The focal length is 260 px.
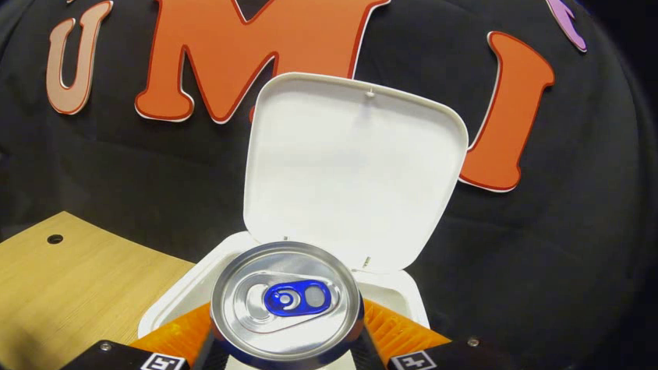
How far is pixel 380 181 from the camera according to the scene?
21.2cm

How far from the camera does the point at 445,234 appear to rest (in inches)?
15.55

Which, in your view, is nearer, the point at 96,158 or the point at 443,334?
the point at 96,158

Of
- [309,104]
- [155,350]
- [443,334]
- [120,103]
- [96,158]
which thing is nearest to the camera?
[155,350]

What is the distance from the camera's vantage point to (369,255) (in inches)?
9.25

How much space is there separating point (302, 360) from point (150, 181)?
43.8cm

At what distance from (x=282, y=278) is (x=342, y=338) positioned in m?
0.044

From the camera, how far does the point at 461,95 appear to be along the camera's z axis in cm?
28.8

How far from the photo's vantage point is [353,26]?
0.814 ft

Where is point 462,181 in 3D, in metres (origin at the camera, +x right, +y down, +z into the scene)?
(0.208, -0.008, 0.344)

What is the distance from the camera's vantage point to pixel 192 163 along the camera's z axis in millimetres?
348

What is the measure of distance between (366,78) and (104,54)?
0.445 m

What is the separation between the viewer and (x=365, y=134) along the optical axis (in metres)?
0.201

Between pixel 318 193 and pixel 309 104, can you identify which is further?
pixel 318 193

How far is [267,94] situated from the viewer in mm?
198

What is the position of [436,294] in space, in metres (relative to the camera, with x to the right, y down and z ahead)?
(0.258, 0.274, 0.476)

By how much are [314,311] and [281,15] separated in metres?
0.338
